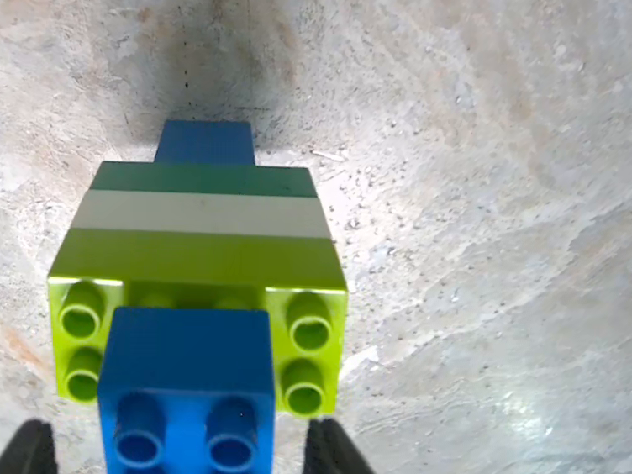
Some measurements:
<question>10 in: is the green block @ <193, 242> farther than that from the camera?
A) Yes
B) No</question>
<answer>B</answer>
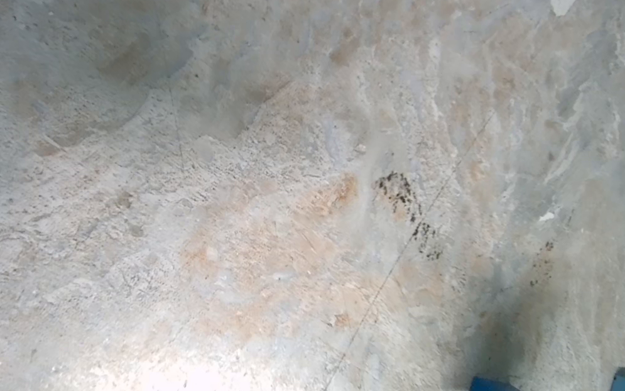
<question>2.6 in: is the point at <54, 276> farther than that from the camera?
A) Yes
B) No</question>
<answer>A</answer>
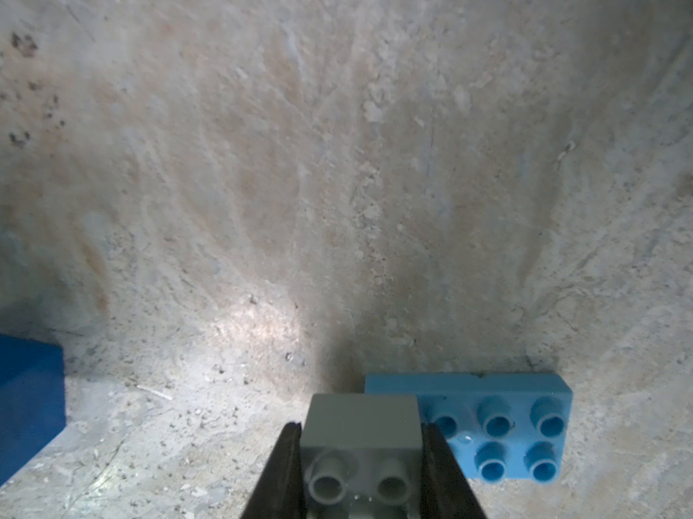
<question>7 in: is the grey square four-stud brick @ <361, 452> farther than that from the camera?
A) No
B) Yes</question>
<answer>A</answer>
